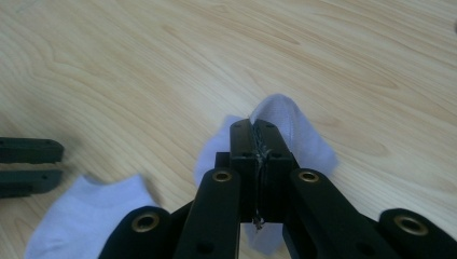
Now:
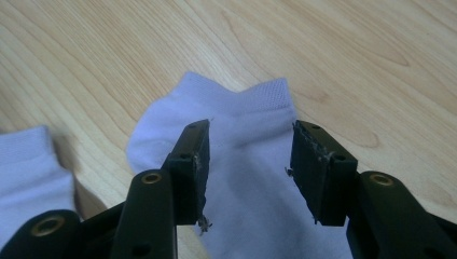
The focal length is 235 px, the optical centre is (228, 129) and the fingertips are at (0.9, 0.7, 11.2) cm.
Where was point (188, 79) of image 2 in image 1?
[229, 121]
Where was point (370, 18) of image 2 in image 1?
[360, 57]
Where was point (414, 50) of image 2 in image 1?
[399, 75]
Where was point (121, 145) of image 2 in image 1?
[190, 180]
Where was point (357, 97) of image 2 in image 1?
[362, 118]
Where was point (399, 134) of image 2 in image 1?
[401, 141]
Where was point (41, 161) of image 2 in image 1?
[141, 199]
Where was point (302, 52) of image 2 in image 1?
[312, 91]
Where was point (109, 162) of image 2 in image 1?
[184, 194]
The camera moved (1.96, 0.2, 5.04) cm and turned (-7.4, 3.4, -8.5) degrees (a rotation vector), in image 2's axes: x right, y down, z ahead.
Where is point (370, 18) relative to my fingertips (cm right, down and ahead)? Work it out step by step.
Match in image 1: (360, 57)
Lens distortion: small
Corrected for the turn = (360, 57) rotated by (7.4, -3.4, 8.5) degrees = (359, 45)
Parallax in y = 45 − 18 = 27 px
Pixels from centre = 45 − 129 = -84 px
Depth = (focal length × move down − pixels from centre × move ahead) ÷ parallax = (235 × 0.2 − (-84) × 5.04) ÷ 27 = (47 − (-423.36)) ÷ 27 = 470.36 ÷ 27 = 17.4 cm
Right of the camera = (x − centre x) × depth ÷ focal length = (370 − 228) × 17.4 ÷ 235 = 10.5 cm
Down from the camera = (y − centre y) × depth ÷ focal length = (18 − 129) × 17.4 ÷ 235 = -8.2 cm
Offset = (right, down, depth) − fingertips = (10.5, -8.2, 17.4) − (0.9, 0.7, 11.2) = (9.6, -8.9, 6.2) cm
Between the fingers? no
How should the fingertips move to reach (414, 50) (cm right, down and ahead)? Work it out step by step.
Match in image 1: (399, 75)
Lens distortion: small
Corrected for the turn = (399, 75) rotated by (7.4, -3.4, 8.5) degrees = (392, 70)
Parallax in x = 392 − 414 = -22 px
Pixels from centre = 392 − 228 = 164 px
Depth = (focal length × move right − pixels from centre × move ahead) ÷ parallax = (235 × 1.96 − 164 × 5.04) ÷ (-22) = (460.6 − 826.56) ÷ (-22) = -365.96 ÷ (-22) = 16.6 cm
Right of the camera ≈ 13.3 cm
Down from the camera ≈ -5.6 cm
Offset = (right, down, depth) − fingertips = (13.3, -5.6, 16.6) − (0.9, 0.7, 11.2) = (12.4, -6.3, 5.4) cm
Between the fingers? no
